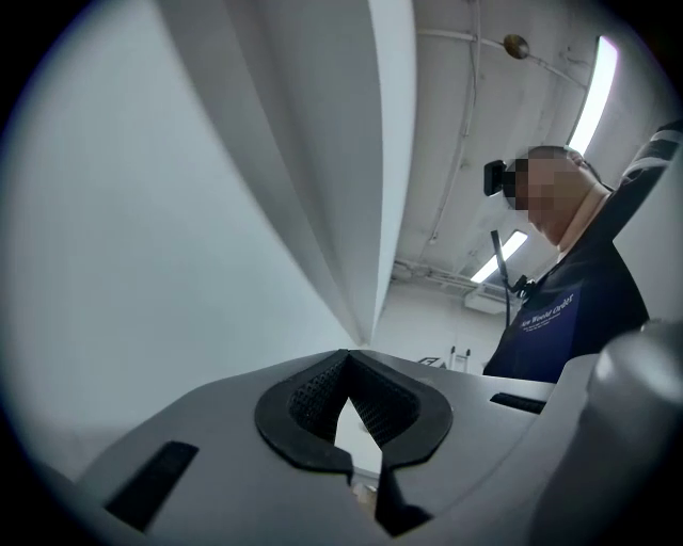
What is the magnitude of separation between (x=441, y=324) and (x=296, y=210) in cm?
417.2

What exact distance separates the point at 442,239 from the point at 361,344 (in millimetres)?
2533

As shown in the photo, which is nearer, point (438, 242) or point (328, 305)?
point (328, 305)

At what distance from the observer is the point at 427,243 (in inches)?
105.20

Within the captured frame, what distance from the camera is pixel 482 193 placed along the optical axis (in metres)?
1.721

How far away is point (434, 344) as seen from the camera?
3.251 m

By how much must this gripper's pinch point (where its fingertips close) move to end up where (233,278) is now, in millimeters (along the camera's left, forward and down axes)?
(186, 117, -44)

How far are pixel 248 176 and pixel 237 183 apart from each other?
0.074ft

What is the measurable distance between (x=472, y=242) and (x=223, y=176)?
339.6cm

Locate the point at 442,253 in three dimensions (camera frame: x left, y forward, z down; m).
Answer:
(-1.952, 2.961, -0.401)

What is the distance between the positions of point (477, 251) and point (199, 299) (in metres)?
3.635

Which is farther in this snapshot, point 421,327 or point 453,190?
point 421,327

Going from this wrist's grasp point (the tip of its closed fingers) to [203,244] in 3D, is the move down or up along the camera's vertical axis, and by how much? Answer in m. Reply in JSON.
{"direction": "up", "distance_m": 0.090}

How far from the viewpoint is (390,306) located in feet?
12.638

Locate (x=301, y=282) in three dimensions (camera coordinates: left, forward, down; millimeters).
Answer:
(121, 436, 25)

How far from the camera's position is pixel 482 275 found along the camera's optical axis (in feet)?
7.412

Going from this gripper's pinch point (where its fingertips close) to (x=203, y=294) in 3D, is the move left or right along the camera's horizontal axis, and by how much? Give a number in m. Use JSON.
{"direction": "left", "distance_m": 0.205}

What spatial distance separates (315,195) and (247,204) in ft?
0.668

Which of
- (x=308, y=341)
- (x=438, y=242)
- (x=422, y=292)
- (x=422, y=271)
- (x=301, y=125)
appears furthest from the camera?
(x=422, y=292)

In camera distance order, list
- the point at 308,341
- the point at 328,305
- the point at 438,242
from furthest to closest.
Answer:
1. the point at 438,242
2. the point at 328,305
3. the point at 308,341

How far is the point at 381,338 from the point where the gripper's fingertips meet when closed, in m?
3.776

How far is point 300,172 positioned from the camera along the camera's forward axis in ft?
1.008

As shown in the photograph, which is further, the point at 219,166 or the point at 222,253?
the point at 222,253

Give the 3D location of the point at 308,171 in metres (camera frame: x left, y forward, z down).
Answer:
(0.083, 0.328, -0.233)

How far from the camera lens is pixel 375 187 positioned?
31.8cm

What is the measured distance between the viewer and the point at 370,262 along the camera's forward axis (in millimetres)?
580

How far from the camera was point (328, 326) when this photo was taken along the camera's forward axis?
787 millimetres
